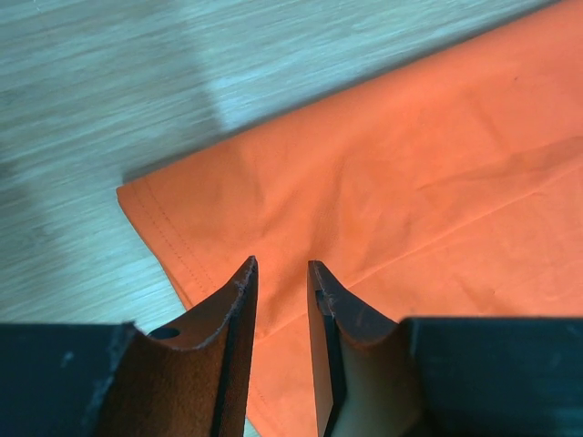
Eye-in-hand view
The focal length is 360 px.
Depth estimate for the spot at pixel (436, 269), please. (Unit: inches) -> 10.5 inches
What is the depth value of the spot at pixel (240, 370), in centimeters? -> 8.5 centimeters
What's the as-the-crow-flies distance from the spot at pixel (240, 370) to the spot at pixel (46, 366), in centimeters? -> 5.9 centimeters
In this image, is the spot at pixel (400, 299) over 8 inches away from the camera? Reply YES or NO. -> YES
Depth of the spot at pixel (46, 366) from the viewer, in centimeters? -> 3.1 centimeters
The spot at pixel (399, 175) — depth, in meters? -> 0.227 meters
